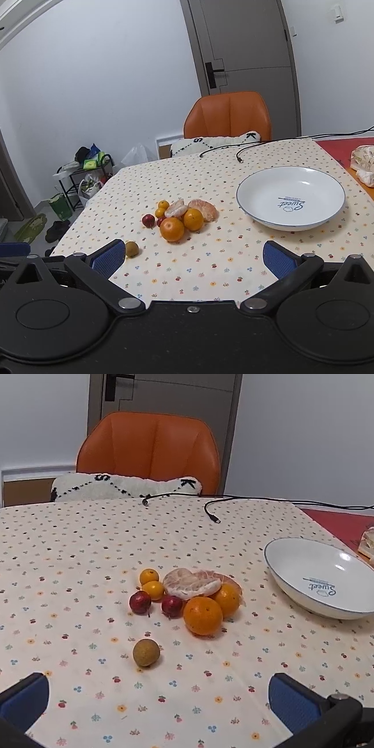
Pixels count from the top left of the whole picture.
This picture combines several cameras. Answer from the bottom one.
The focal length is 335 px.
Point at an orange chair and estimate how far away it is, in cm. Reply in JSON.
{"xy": [148, 451], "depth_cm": 108.2}
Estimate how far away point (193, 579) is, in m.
0.405
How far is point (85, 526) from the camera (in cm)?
57.6
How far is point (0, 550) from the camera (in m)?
0.480
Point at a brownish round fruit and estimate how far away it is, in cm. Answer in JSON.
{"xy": [146, 652], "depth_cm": 31.5}
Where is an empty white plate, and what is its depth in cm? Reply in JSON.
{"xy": [327, 577], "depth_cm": 50.1}
